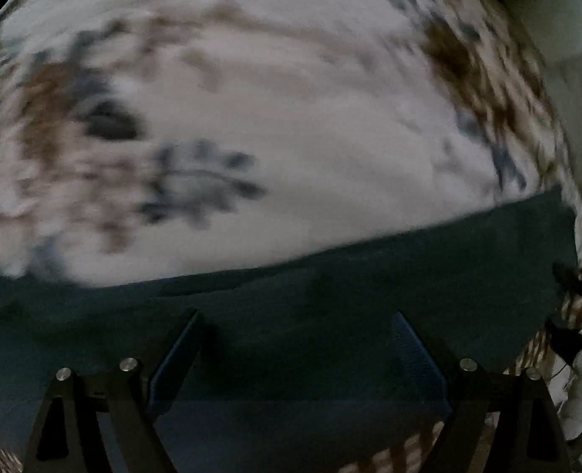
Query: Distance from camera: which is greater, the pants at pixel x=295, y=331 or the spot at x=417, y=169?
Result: spot at x=417, y=169
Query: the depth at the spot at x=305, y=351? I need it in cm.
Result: 12.4
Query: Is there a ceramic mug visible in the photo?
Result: No
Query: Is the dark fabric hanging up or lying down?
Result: Lying down
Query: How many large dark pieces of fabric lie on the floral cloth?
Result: One
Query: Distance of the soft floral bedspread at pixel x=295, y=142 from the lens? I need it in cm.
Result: 14.9
